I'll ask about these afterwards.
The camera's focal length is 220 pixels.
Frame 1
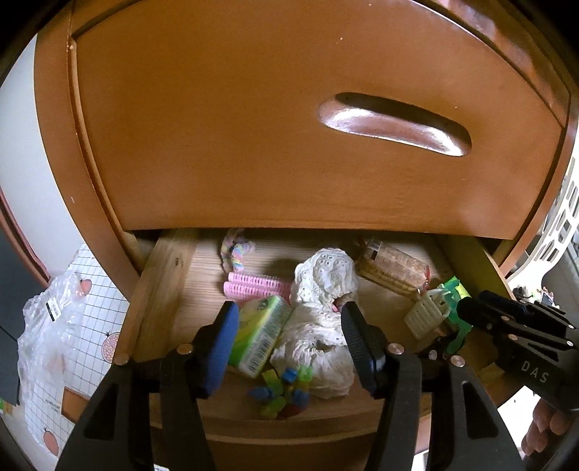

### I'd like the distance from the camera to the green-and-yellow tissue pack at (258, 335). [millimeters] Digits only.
147

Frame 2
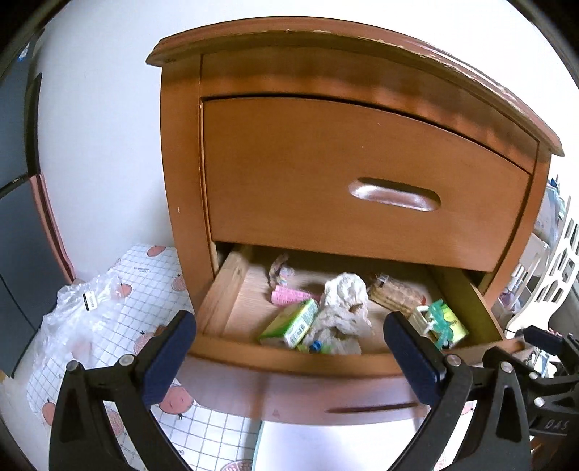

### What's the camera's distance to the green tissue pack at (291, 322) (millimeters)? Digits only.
222

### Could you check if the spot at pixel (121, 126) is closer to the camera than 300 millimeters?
nope

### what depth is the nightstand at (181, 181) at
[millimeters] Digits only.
199

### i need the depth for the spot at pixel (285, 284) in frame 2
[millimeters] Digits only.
307

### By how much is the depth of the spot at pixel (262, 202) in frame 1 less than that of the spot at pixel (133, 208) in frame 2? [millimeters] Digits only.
521

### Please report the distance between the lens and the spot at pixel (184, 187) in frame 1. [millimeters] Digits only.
114

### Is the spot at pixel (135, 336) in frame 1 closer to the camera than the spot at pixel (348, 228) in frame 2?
yep

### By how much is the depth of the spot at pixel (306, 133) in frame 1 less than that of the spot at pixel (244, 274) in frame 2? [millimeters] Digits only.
234

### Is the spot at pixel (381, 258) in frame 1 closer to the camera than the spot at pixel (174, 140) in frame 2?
nope

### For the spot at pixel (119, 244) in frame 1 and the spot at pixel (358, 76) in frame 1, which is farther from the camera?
spot at pixel (119, 244) in frame 1

